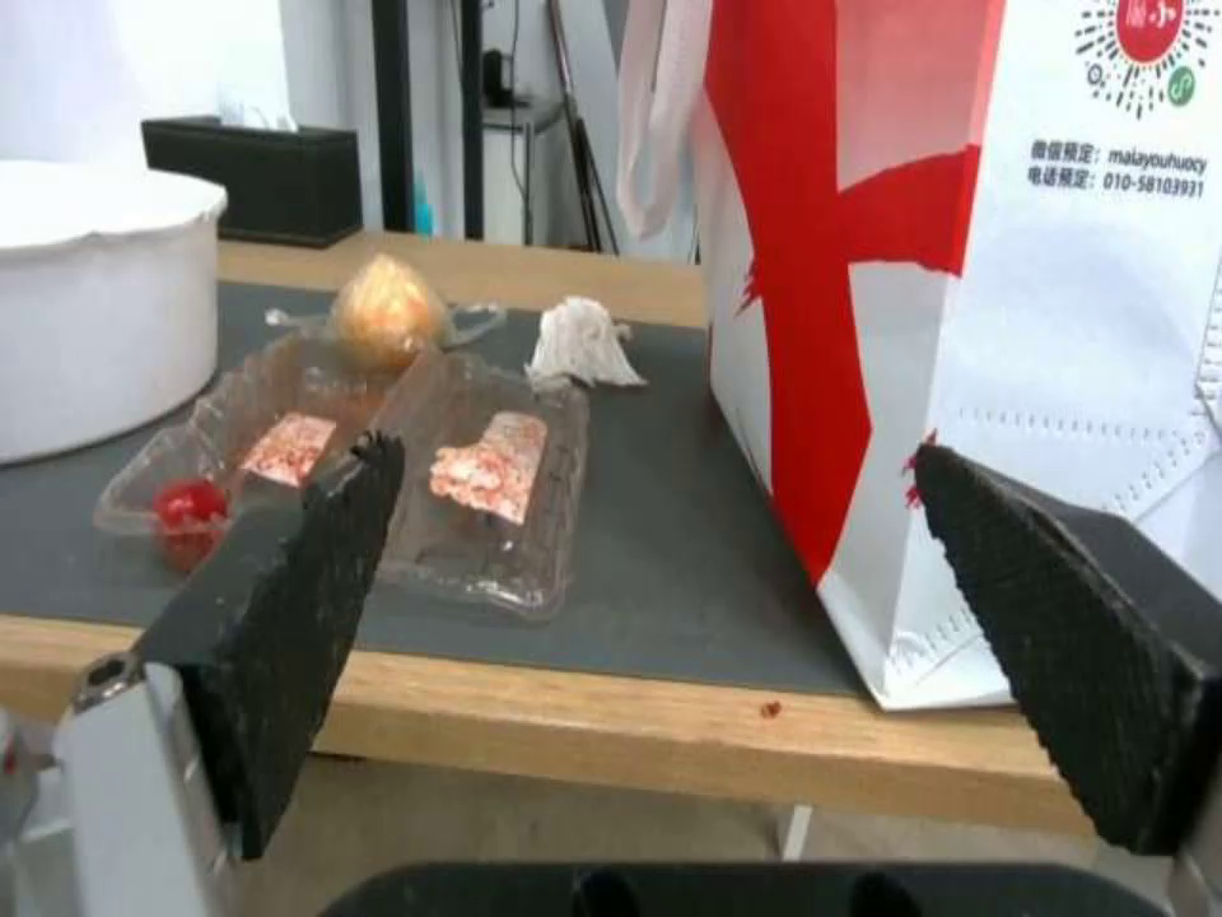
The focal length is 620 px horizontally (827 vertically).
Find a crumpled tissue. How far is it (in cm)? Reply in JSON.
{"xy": [579, 344], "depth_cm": 53.6}
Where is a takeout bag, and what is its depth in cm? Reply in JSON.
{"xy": [1017, 292], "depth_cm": 22.1}
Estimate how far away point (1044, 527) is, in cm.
9.1
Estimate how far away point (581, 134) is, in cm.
277.7
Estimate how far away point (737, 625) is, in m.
0.302
